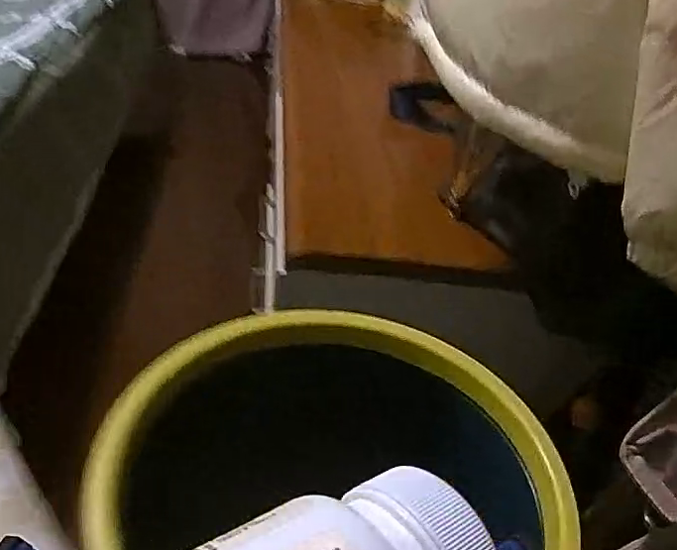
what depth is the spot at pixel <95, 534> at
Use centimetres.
22.4 cm.
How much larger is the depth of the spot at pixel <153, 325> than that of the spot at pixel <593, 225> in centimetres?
94.5 cm.
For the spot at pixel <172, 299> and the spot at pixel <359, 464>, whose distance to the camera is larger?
The spot at pixel <172, 299>.
